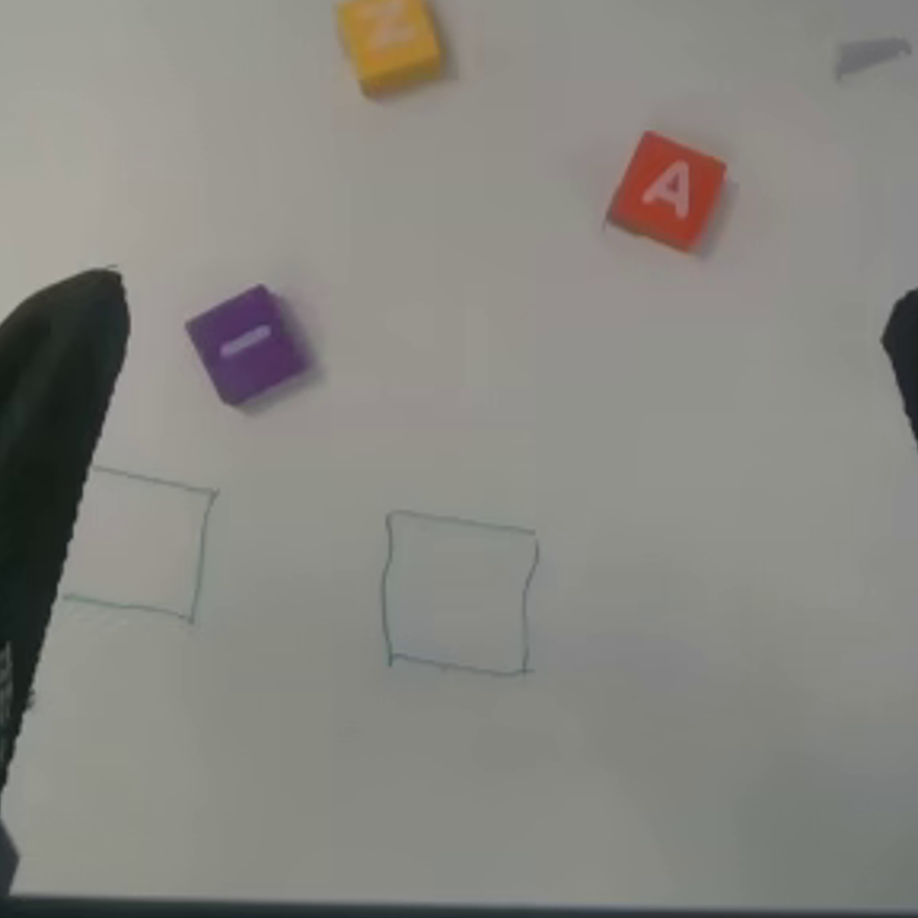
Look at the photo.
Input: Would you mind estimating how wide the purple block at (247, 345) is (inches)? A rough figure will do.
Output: 1
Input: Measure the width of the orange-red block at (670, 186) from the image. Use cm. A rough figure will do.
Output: 3
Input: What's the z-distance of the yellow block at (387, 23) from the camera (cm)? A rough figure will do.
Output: 35
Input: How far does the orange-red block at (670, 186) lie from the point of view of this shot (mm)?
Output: 343
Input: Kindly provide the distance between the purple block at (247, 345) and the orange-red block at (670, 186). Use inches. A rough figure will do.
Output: 6
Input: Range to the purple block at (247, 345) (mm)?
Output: 340
